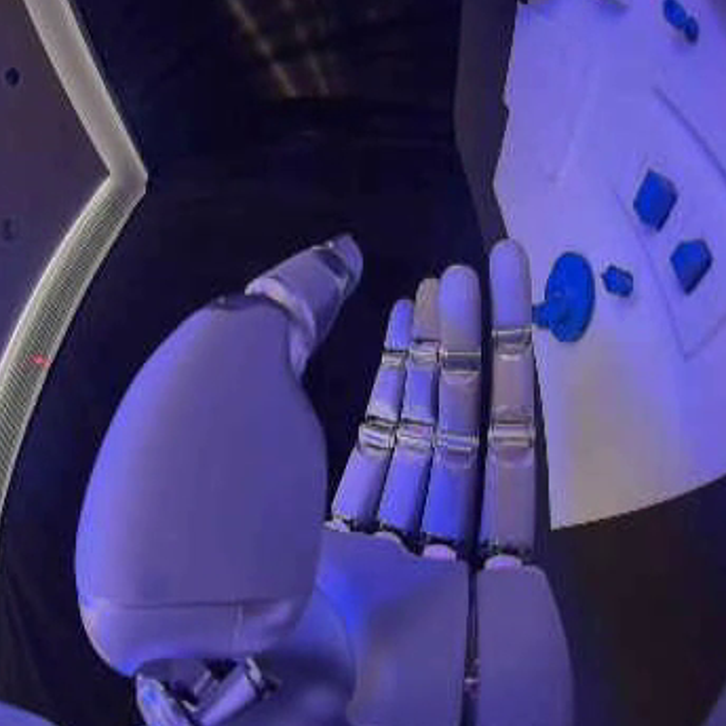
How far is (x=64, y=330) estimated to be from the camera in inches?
33.70

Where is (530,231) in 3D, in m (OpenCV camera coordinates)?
(0.194, -0.117, 0.285)

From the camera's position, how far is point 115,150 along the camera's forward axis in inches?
40.52

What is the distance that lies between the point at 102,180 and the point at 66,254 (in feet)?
1.324

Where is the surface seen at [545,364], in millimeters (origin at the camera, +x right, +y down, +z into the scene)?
(188, 1, 264)

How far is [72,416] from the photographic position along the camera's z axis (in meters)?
0.710

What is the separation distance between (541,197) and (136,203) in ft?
6.142

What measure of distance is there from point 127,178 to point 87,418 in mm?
1178

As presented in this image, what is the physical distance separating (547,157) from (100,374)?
130.3 cm

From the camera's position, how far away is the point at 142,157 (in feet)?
3.980

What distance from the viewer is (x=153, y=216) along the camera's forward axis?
110.4cm

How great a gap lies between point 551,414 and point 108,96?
215.1cm

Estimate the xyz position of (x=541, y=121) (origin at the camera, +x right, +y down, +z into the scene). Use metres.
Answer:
(0.193, -0.196, 0.228)

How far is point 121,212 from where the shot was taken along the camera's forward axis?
1.122 m

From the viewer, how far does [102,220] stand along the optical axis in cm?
101.7

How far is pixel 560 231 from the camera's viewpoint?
226 millimetres

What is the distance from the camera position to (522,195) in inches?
11.68

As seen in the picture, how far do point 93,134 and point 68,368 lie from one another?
3.466 feet
